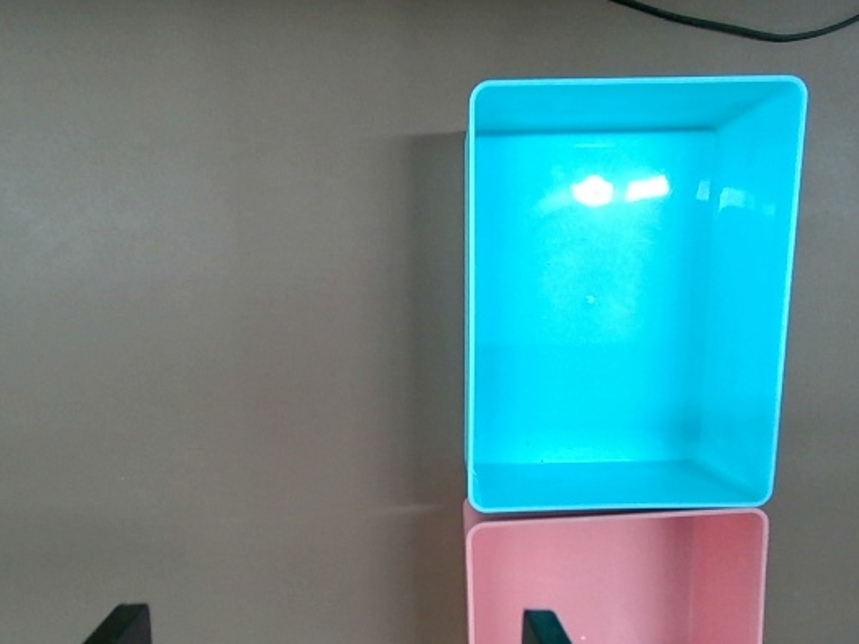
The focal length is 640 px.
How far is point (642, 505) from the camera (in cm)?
49.6
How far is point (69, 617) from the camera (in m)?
0.620
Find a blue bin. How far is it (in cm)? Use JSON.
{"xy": [632, 203], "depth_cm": 55.7}
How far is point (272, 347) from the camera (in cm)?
57.9
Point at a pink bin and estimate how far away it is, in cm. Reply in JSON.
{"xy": [658, 594], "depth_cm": 61.1}
